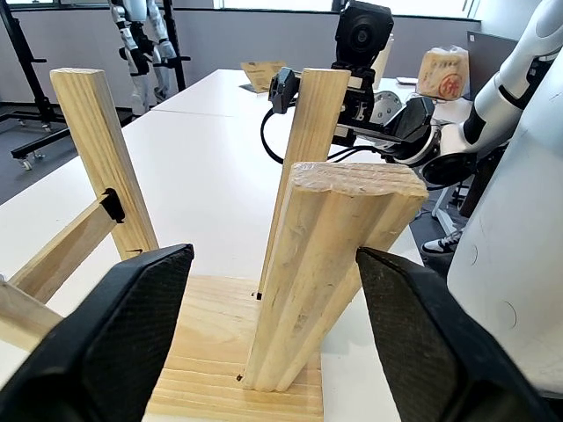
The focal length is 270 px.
In this image, the depth of the point at <309, 305> is roughly 131 mm.
The point at <546, 15> appears at a camera distance of 236 mm.
The point at <468, 141> has a depth from the camera of 335 mm.
The distance from the camera to the point at <302, 274> comes out to 117 mm.
The point at <467, 146> and the point at <449, 100> differ in depth, and the closer of them is the point at <467, 146>.
A string stretched from the point at <386, 185> to the point at <468, 141> would measure 327 mm.
The distance separating the point at <302, 274> and the point at <449, 100> is roughly 1161 mm.
